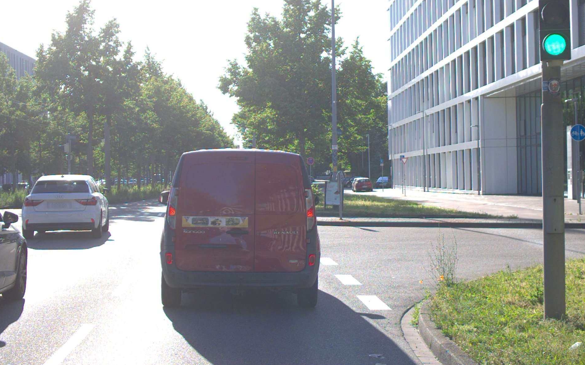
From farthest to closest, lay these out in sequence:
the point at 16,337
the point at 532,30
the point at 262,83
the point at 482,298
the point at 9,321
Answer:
the point at 532,30
the point at 262,83
the point at 482,298
the point at 9,321
the point at 16,337

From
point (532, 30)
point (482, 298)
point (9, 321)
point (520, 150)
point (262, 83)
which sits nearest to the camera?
point (9, 321)

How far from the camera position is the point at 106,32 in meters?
54.3

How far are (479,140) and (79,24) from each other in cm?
3088

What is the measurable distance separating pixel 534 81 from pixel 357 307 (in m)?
49.3

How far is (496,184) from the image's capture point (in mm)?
69891

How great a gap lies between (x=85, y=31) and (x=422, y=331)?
153ft

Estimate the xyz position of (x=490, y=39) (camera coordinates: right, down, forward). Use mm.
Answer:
(12948, -9308, 69427)

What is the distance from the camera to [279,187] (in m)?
11.0

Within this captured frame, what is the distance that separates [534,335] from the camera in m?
8.98

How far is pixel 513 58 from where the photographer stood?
6207 centimetres

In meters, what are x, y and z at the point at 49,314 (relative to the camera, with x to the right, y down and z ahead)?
(-2.60, 1.40, 11.36)

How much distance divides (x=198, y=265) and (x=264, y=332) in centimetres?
110

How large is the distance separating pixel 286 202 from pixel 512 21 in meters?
53.8

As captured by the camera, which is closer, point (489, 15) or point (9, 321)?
point (9, 321)

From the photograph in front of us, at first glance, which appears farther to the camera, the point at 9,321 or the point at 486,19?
the point at 486,19

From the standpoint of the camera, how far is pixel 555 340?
8638 mm

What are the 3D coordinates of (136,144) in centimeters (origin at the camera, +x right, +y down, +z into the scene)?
(-943, -226, 6385)

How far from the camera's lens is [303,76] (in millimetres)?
52705

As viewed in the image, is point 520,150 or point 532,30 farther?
point 520,150

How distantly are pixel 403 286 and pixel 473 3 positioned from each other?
63.5m

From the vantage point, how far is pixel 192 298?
11.8 m

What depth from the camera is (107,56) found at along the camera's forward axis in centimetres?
5421
